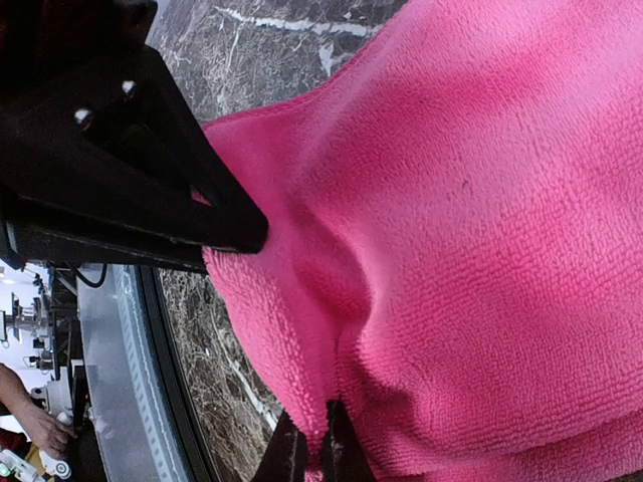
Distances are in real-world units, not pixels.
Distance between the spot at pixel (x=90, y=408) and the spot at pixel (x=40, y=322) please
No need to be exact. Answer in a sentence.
A straight line from the spot at pixel (x=90, y=408) to the spot at pixel (x=40, y=322) would be 2670 mm long.
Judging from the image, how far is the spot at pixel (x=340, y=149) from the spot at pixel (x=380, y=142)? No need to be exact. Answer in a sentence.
From the spot at pixel (x=340, y=149) to the spot at pixel (x=380, y=142) it is 14 mm.
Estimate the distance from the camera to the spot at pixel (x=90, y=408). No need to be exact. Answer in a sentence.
The camera sees the spot at pixel (x=90, y=408) at a depth of 538 mm.
